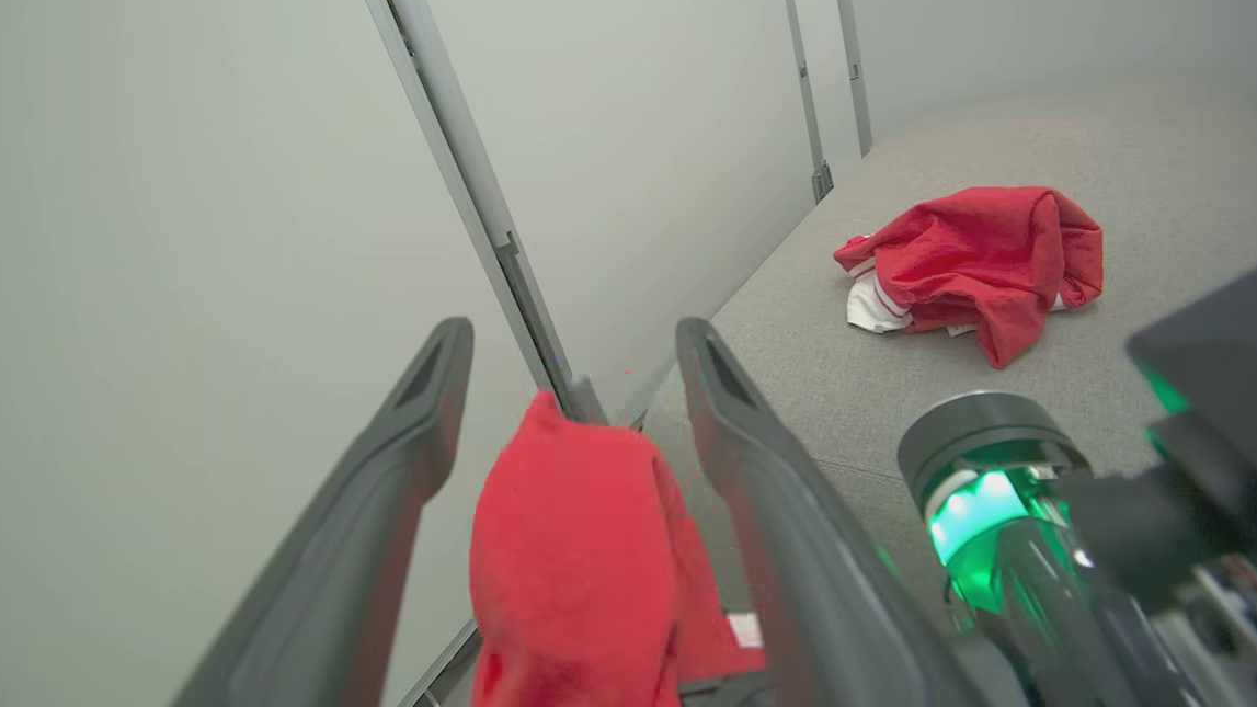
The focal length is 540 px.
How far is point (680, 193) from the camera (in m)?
1.05
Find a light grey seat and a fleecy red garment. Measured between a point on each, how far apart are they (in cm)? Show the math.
Light grey seat: pixel (1162, 151), depth ≈ 60.3 cm
Fleecy red garment: pixel (991, 250), depth ≈ 42.3 cm
Difference across the image ≈ 38.6 cm
Depth difference = 60.3 − 42.3 = 18.0 cm
Total distance = √(difference across the image² + depth difference²) = √(38.6² + 18.0²) = 42.6 cm
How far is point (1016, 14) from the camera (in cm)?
109.0
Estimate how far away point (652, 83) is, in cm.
96.9
